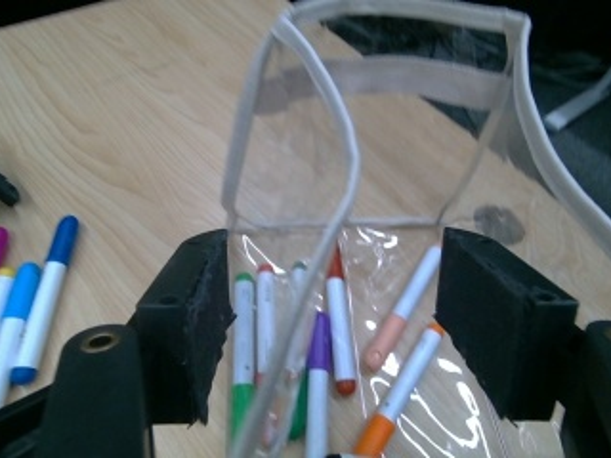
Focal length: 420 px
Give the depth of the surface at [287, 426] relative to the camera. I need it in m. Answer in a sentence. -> The surface at [287, 426] appears at a camera distance of 0.280 m.
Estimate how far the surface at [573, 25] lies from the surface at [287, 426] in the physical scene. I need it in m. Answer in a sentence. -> The surface at [573, 25] lies at a distance from the surface at [287, 426] of about 1.801 m.
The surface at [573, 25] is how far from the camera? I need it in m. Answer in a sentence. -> The depth of the surface at [573, 25] is 1.510 m.
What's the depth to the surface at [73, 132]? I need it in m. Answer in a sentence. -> From the viewpoint of this photo, the surface at [73, 132] is 0.411 m away.
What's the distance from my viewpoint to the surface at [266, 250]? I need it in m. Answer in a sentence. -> The camera sees the surface at [266, 250] at a depth of 0.363 m.
